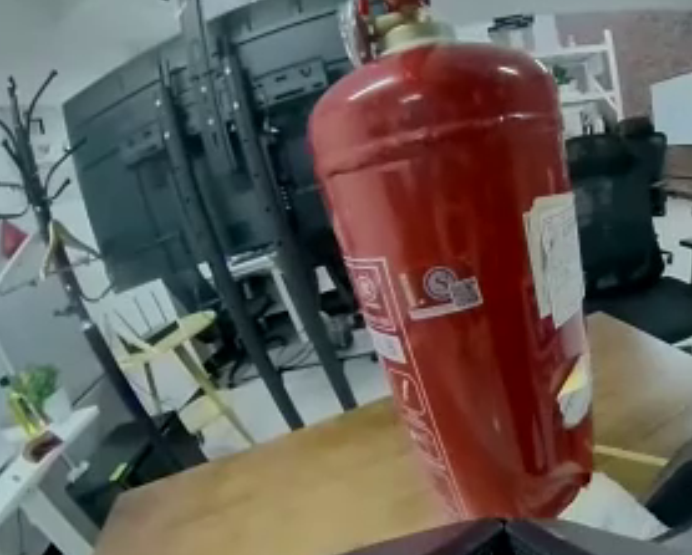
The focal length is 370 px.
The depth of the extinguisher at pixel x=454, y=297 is 0.5 feet.
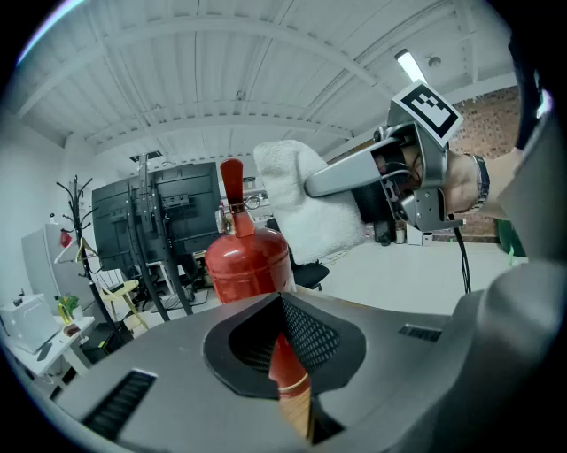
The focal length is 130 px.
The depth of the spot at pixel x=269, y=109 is 5.9 feet.
